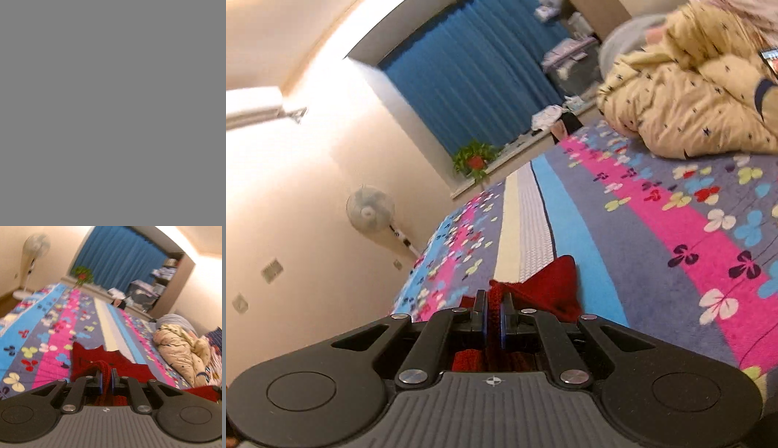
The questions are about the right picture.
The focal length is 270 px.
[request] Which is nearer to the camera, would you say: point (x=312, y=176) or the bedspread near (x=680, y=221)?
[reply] the bedspread near (x=680, y=221)
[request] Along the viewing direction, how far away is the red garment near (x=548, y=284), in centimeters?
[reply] 53.0 centimeters
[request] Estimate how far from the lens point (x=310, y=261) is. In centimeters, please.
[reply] 164.2 centimeters
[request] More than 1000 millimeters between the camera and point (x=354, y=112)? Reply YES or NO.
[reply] YES
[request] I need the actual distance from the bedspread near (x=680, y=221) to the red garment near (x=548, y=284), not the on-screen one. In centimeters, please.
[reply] 30.8 centimeters
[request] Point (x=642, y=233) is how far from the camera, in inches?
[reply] 21.1 inches
